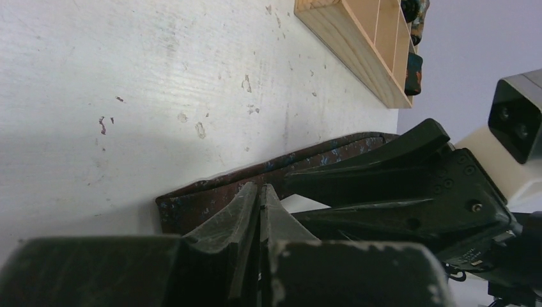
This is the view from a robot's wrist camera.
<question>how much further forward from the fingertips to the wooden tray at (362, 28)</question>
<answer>Roughly 207 mm ahead of the tips.</answer>
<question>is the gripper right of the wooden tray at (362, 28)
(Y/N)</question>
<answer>N</answer>
